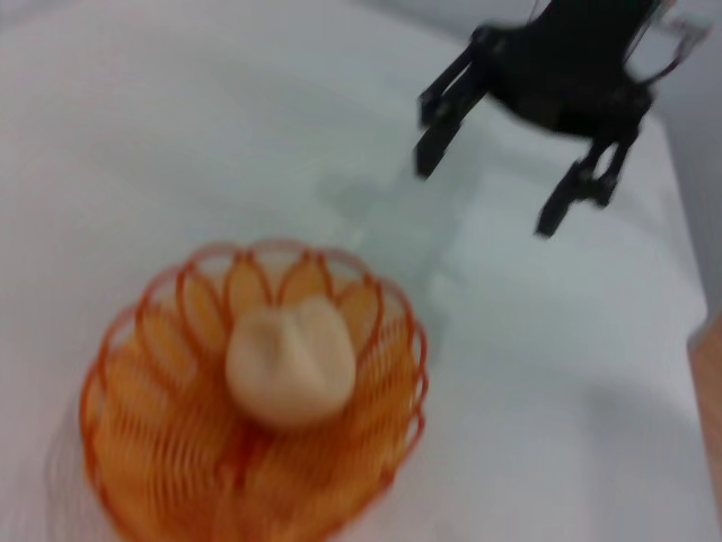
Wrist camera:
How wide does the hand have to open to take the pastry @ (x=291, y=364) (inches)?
roughly 2.2in

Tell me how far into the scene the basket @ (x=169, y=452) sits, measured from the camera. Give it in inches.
It's roughly 10.9in from the lens.

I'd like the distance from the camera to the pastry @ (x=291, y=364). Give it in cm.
Estimated at 28.0cm.

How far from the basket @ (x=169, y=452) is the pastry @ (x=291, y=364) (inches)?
My estimate is 2.3in.

